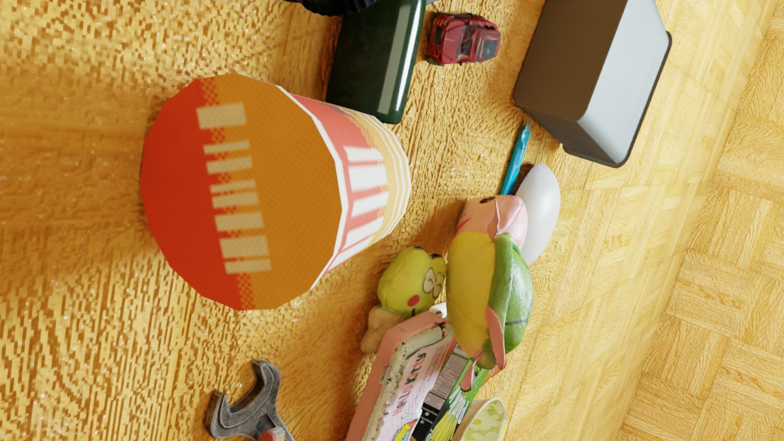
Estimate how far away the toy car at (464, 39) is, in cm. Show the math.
Edges: (427, 39), (501, 39)
Actual size ≈ 6.4 cm
Apparent size = 501 - 427 = 74 px
Focal length ≈ 710 px
Distance from the camera = focal length * actual size / apparent size = 710 * 6.4 / 74 = 61.4 cm
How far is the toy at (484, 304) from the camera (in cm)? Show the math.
Edges: (493, 195), (493, 375)
Actual size ≈ 18.1 cm
Apparent size = 375 - 195 = 180 px
Distance from the camera = focal length * actual size / apparent size = 710 * 18.1 / 180 = 71.4 cm
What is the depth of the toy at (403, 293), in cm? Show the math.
Edges: (439, 254), (362, 351)
Actual size ≈ 11.9 cm
Apparent size = sqrt((439 - 362)^2 + (351 - 254)^2) = 124 px
Distance from the camera = focal length * actual size / apparent size = 710 * 11.9 / 124 = 68.1 cm
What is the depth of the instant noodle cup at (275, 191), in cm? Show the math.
Edges: (140, 191), (410, 191)
Actual size ≈ 16.4 cm
Apparent size = 410 - 140 = 270 px
Distance from the camera = focal length * actual size / apparent size = 710 * 16.4 / 270 = 43.1 cm
